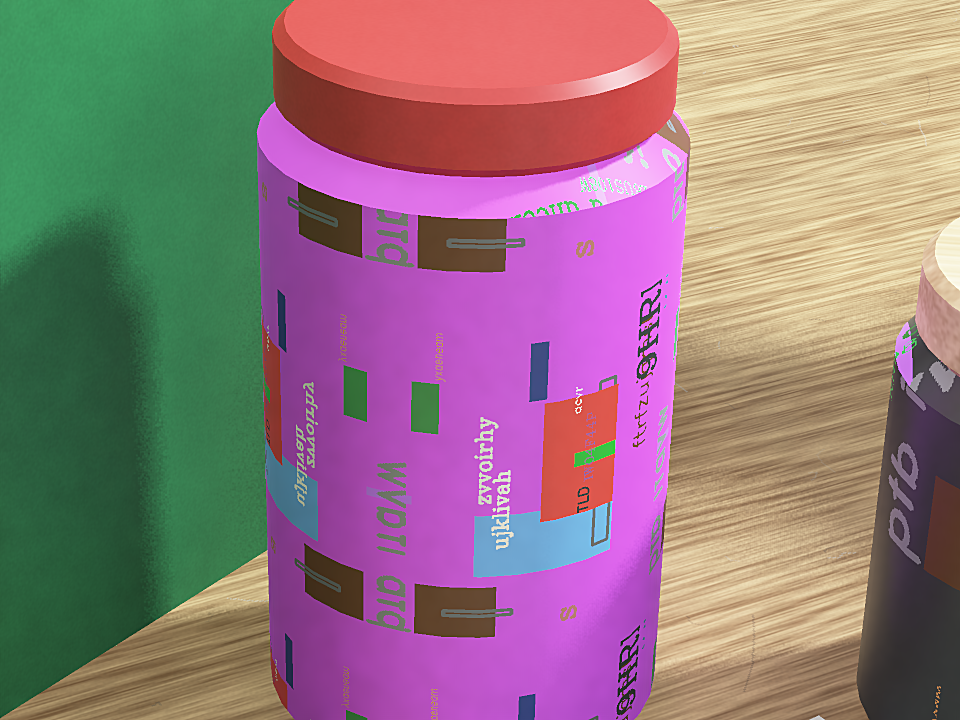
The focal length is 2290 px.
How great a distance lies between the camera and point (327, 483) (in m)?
0.394

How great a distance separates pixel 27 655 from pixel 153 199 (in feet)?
0.297

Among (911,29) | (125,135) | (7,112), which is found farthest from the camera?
(911,29)

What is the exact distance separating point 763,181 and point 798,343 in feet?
0.344

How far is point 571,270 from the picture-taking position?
369 millimetres

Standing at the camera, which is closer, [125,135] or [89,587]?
[125,135]

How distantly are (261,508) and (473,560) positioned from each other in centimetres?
10.4

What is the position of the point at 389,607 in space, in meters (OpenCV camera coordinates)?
(-0.016, 0.043, 0.398)

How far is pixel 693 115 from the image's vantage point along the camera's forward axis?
2.366 ft

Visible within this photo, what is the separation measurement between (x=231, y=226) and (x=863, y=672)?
0.149 meters

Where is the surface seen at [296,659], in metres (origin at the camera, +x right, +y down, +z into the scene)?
(-0.034, 0.055, 0.419)

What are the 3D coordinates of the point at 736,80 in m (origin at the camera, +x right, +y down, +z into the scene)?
(0.084, -0.092, 0.750)

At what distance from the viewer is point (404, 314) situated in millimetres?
371

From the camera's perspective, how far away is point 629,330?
0.383 metres

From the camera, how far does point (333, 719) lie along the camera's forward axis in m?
0.416

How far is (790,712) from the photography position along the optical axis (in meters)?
0.442

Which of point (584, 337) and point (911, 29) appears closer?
point (584, 337)

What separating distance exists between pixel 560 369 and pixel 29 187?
0.100 meters

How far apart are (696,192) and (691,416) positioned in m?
0.136

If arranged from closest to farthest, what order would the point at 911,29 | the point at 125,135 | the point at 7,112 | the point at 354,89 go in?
the point at 354,89 < the point at 7,112 < the point at 125,135 < the point at 911,29

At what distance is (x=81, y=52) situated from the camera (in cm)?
40.0

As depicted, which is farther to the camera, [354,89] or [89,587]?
[89,587]

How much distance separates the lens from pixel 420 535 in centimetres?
38.9
